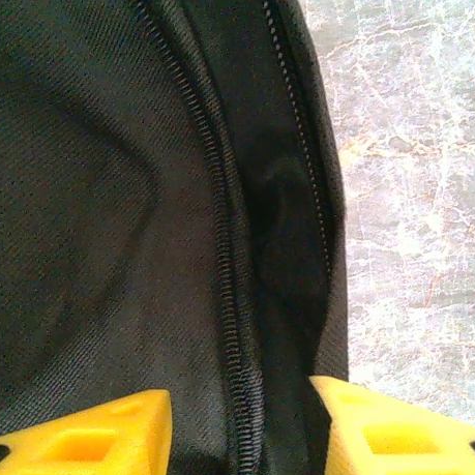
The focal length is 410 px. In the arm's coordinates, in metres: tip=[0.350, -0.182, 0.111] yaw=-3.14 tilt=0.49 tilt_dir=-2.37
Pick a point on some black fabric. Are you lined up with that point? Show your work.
Black fabric: pixel (63, 293)
Going straight down, the gripper lands at: (168, 310)
Offset right in the image ≈ -0.041 m
Offset up in the image ≈ 0.010 m
Image right, in the arm's axes = (cos(yaw), sin(yaw)) = (cos(-3.14), sin(-3.14)) = (-1.000, -0.002)
Image up, in the arm's axes = (-sin(yaw), cos(yaw)) = (0.002, -1.000)
Move = offset right × image right + offset up × image up = -0.041 × (-1.000, -0.002) + 0.010 × (0.002, -1.000) = (0.041, -0.010) m
New position = tip + move = (0.350, -0.182) + (0.041, -0.010) = (0.391, -0.192) m
Distance to move = √(0.041² + (-0.010)²) = 0.042 m
Lined up (within 0.02 m)? 0.042 ≥ 0.02, so no
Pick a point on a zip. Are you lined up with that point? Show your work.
Zip: pixel (244, 381)
Going straight down, the gripper lands at: (168, 310)
Offset right in the image ≈ 0.024 m
Offset up in the image ≈ -0.024 m
Image right, in the arm's axes = (cos(yaw), sin(yaw)) = (cos(-3.14), sin(-3.14)) = (-1.000, -0.002)
Image up, in the arm's axes = (-sin(yaw), cos(yaw)) = (0.002, -1.000)
Move = offset right × image right + offset up × image up = 0.024 × (-1.000, -0.002) + (-0.024) × (0.002, -1.000) = (-0.024, 0.024) m
New position = tip + move = (0.350, -0.182) + (-0.024, 0.024) = (0.326, -0.158) m
Distance to move = √((-0.024)² + 0.024²) = 0.034 m
Lined up (within 0.02 m)? 0.034 ≥ 0.02, so no
